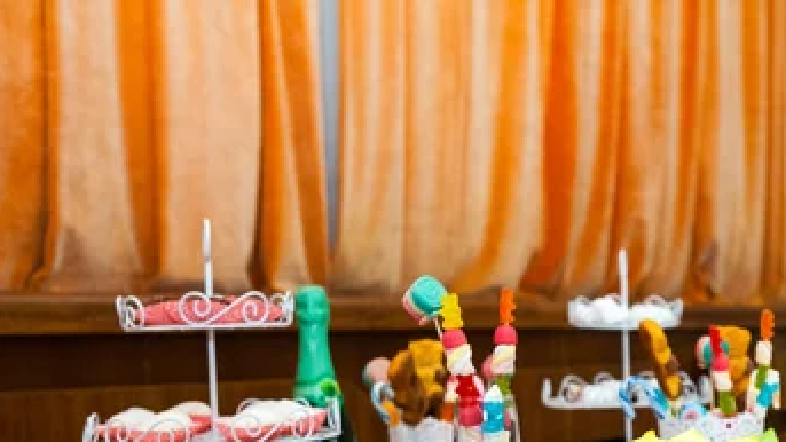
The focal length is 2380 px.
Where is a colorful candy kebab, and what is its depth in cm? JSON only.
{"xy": [505, 342], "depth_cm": 207.6}
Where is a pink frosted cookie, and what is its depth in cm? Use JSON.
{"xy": [145, 429], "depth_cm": 213.9}
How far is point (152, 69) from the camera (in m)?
2.706
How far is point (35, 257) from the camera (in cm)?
258.6
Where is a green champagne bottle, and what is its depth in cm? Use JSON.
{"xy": [317, 388], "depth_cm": 240.8}
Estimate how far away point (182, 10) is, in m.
2.726
